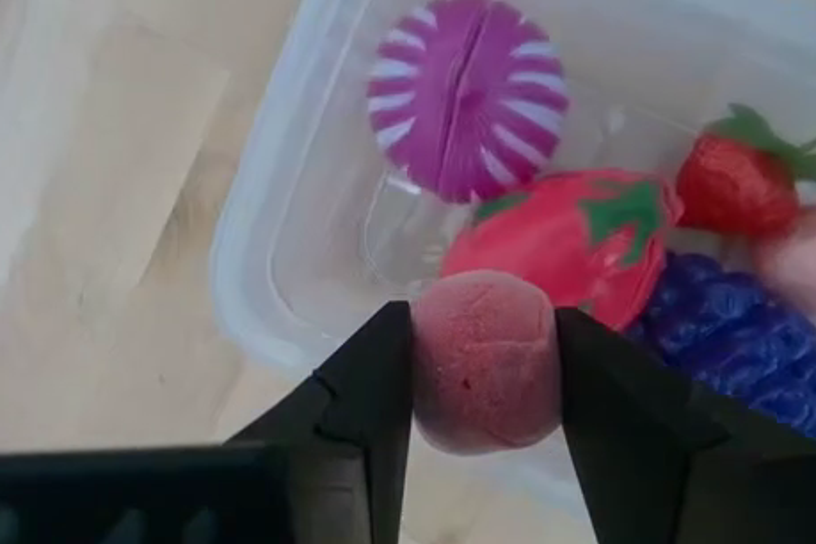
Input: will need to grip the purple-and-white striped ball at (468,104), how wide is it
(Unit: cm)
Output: 5.1 centimeters
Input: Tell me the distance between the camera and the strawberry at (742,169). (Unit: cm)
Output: 14.6 centimeters
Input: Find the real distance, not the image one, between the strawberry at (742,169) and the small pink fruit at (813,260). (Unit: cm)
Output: 3.0 centimeters
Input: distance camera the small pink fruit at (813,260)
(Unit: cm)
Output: 14.6 centimeters
